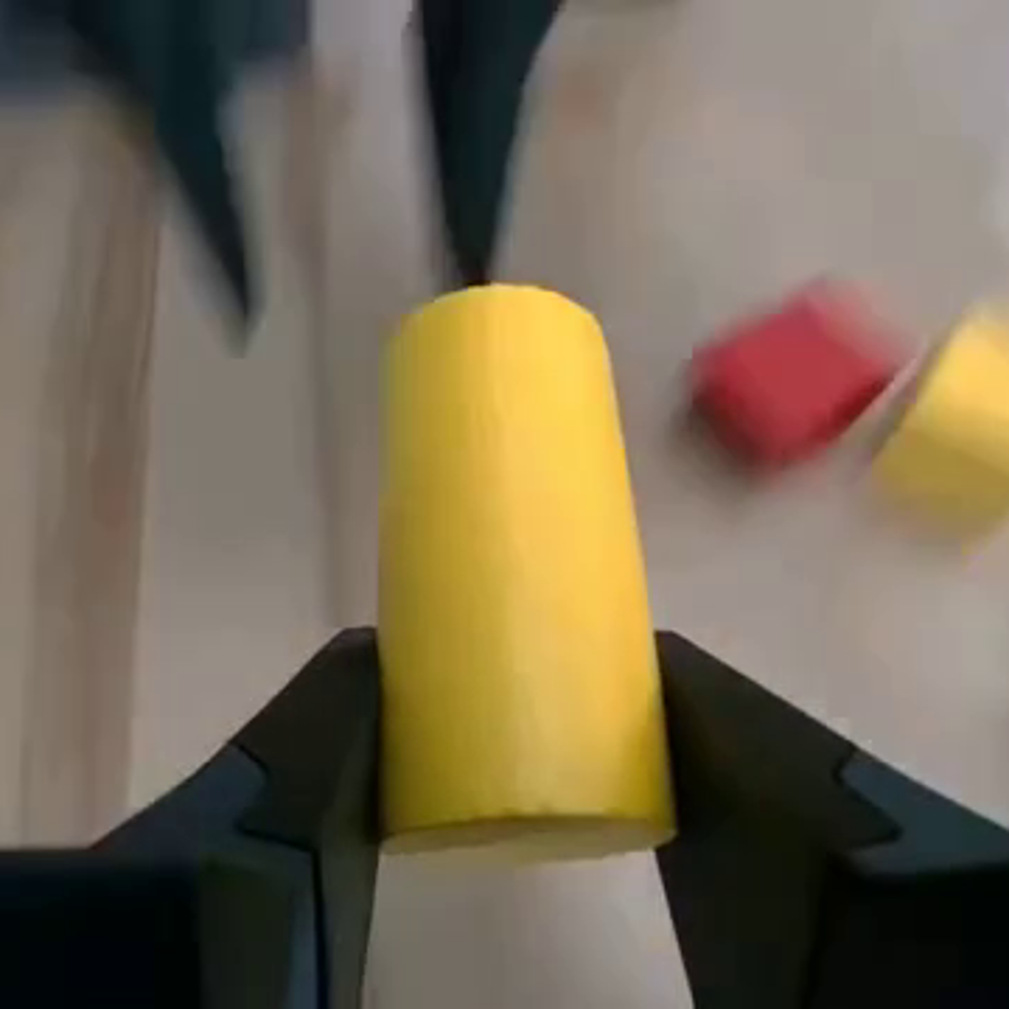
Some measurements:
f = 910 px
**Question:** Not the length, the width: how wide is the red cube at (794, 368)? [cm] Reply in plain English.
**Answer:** The red cube at (794, 368) is approximately 4.4 cm in width.

